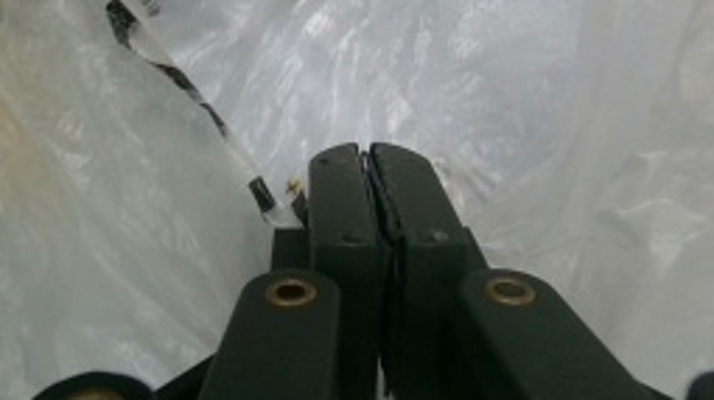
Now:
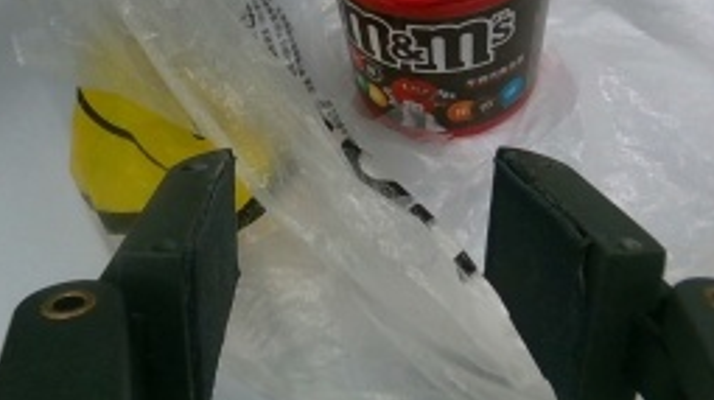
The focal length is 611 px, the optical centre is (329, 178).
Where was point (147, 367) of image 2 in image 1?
on the gripper
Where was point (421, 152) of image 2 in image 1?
out of view
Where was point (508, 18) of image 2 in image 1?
out of view
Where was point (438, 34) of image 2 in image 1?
out of view
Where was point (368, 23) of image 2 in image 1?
out of view
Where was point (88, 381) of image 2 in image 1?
on the gripper
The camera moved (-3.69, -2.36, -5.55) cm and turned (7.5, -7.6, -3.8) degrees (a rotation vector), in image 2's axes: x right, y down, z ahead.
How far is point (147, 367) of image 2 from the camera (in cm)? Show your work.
In image 1: it moves with the camera, so can't triangulate
Depth ≈ 7.5 cm
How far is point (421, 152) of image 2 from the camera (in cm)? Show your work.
In image 1: out of view, so can't triangulate
Depth ≈ 20.2 cm
